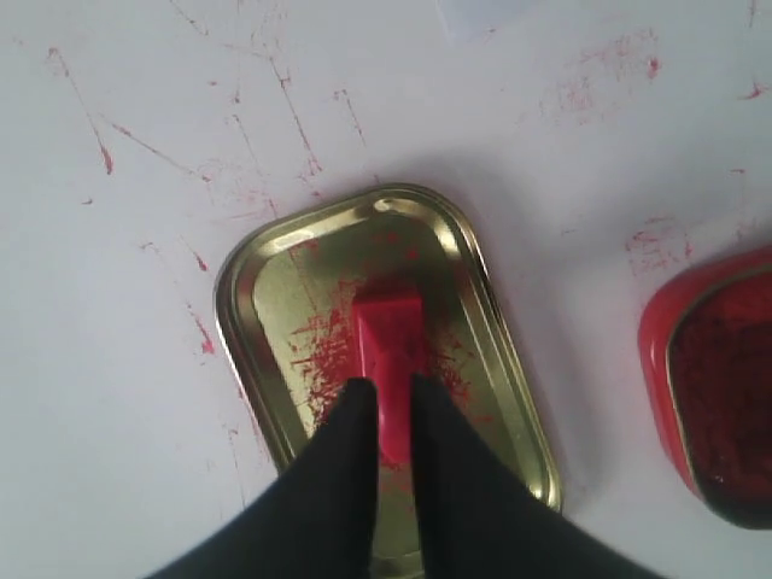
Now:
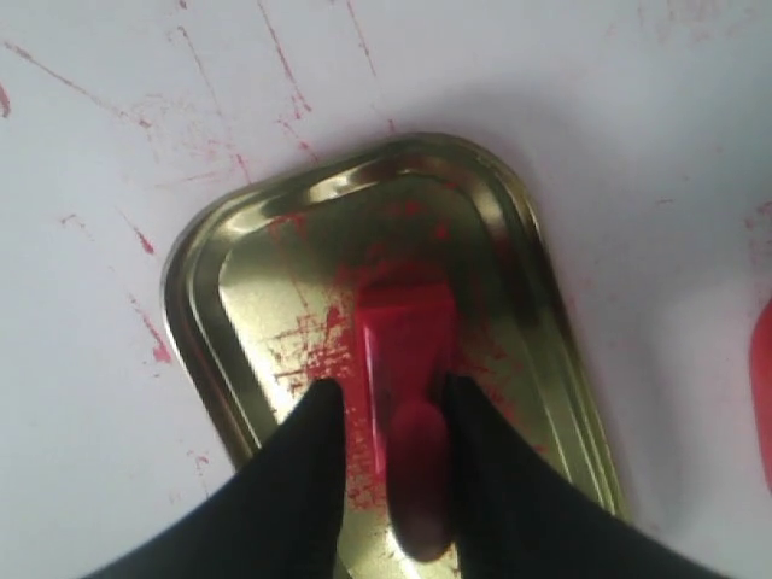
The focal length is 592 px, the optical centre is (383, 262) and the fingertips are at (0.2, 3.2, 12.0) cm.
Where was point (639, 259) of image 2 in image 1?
[553, 274]
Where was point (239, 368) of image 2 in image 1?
[265, 357]
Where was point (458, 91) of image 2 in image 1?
[423, 155]
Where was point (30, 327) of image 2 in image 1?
[111, 327]
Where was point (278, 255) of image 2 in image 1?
[296, 271]
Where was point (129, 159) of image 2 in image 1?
[193, 203]
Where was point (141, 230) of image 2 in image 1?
[199, 254]
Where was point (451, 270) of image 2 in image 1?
[420, 282]
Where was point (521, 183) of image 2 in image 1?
[467, 219]
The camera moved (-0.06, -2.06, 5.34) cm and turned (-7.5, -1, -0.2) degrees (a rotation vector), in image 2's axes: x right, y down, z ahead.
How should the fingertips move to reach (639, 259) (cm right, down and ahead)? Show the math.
In image 1: (553, 274)
Lens distortion: small
With the camera's turn undone = (553, 274) rotated by (7.5, 1, 0.2) degrees = (565, 197)
Disparity in x = 565 − 639 = -74 px
Pixels from centre = 565 − 383 = 182 px
Depth = (focal length × move right − pixels from centre × move ahead) / disparity = (592 × (-0.06) − 182 × 5.34) / (-74) = (-35.52 − 971.88) / (-74) = -1007.4 / (-74) = 13.6 cm
Right of the camera = (x − centre x) × depth / focal length = (639 − 383) × 13.6 / 592 = 5.9 cm
Down from the camera = (y − centre y) × depth / focal length = (259 − 262) × 13.6 / 592 = -0.1 cm
From the fingertips = (right, down, depth) − fingertips = (5.9, -0.1, 13.6) − (0.2, 3.2, 12.0) = (5.7, -3.3, 1.6) cm
Between the fingers? no
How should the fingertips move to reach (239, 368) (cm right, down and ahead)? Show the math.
In image 1: (265, 357)
Lens distortion: small
With the camera's turn undone = (265, 357) rotated by (7.5, 1, 0.2) degrees = (277, 278)
Disparity in y = 278 − 368 = -90 px
Pixels from centre = 278 − 262 = 16 px
Depth = (focal length × move down − pixels from centre × move ahead) / disparity = (592 × (-2.06) − 16 × 5.34) / (-90) = (-1219.52 − 85.44) / (-90) = -1304.96 / (-90) = 14.5 cm
Right of the camera = (x − centre x) × depth / focal length = (239 − 383) × 14.5 / 592 = -3.5 cm
Down from the camera = (y − centre y) × depth / focal length = (368 − 262) × 14.5 / 592 = 2.6 cm
From the fingertips = (right, down, depth) − fingertips = (-3.5, 2.6, 14.5) − (0.2, 3.2, 12.0) = (-3.7, -0.6, 2.5) cm
Between the fingers? no
